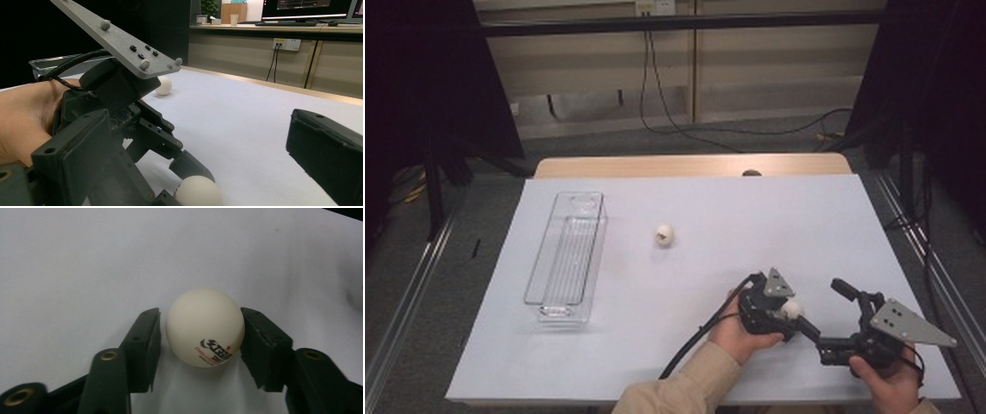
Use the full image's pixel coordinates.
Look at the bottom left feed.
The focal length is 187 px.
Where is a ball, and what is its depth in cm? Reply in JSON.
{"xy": [204, 326], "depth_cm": 6.8}
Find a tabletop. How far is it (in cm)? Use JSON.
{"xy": [86, 259], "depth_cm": 14.0}
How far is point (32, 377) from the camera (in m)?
0.092
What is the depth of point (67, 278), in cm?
12.8
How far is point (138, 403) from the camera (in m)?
0.091
